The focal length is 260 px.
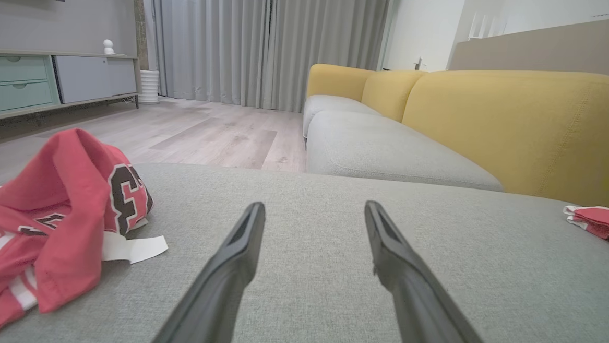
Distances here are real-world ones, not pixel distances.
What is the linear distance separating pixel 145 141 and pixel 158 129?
35.1 cm

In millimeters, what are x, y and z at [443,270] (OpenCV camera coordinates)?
(149, 106, 258)

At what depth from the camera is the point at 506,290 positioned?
0.24 meters

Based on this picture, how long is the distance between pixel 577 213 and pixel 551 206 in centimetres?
9.8

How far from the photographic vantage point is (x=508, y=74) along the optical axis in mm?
916

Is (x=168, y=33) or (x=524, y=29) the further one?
(x=168, y=33)

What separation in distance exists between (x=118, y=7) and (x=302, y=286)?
3.62 metres

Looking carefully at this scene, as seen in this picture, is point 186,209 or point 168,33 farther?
point 168,33

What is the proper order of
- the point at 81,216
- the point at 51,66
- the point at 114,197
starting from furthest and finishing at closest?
1. the point at 51,66
2. the point at 114,197
3. the point at 81,216

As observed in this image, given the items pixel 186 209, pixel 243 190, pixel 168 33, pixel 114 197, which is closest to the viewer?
pixel 114 197

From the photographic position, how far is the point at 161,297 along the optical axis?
20.5 centimetres

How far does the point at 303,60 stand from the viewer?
11.780ft

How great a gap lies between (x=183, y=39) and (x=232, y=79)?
2.515ft

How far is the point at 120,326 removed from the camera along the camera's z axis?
7.08 inches

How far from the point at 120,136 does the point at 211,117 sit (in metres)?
1.06

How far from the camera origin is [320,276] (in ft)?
0.78

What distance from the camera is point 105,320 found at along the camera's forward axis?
0.598 ft

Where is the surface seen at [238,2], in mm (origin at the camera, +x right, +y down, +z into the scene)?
(-830, -2142, 3362)

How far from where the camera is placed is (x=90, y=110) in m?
2.38

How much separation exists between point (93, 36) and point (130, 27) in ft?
1.94

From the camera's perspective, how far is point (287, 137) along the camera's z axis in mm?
2325

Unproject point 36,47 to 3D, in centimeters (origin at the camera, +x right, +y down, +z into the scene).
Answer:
(-198.8, -92.5, 189.3)

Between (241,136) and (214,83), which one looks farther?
(214,83)
